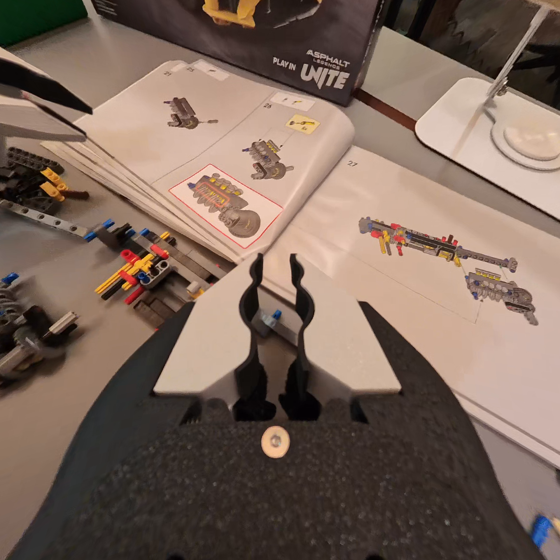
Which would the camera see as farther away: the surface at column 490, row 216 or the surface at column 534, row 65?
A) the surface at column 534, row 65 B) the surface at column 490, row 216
A)
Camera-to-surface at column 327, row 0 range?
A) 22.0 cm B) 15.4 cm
A)
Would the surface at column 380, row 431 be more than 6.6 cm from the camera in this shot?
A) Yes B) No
B)
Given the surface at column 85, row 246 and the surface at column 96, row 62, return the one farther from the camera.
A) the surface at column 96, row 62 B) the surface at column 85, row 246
A)
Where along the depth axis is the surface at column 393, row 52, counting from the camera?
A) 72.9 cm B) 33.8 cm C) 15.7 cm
B)
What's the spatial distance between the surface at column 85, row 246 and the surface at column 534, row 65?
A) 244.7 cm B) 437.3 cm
A)
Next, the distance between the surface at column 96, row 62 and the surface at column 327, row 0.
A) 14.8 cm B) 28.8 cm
B)
